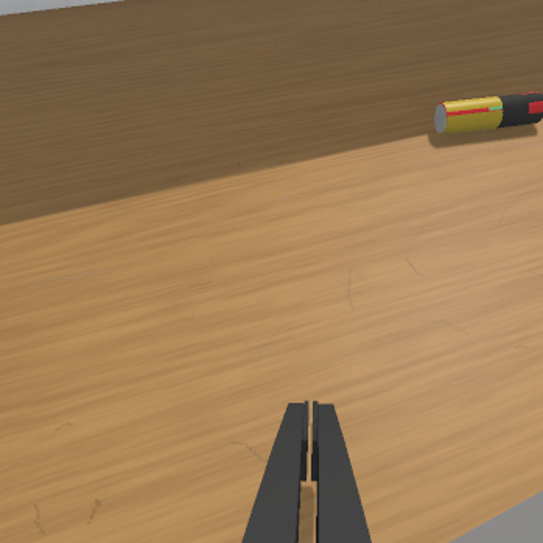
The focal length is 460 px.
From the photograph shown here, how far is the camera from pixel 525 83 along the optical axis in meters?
0.254

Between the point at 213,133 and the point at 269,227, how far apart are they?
0.080 m

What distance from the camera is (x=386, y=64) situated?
0.282 meters

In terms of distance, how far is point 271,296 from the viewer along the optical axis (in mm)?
152

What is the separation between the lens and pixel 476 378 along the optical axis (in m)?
0.123

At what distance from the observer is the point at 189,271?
164 millimetres

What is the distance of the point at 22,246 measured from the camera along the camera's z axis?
0.180 metres

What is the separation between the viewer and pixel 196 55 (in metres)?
0.307

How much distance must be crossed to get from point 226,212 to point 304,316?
63mm

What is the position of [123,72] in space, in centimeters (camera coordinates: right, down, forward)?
(-8.8, -11.9, 29.3)

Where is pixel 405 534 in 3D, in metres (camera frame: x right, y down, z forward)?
(0.030, 0.059, 0.097)

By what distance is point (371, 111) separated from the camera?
240 mm

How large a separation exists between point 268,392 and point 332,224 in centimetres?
7.6
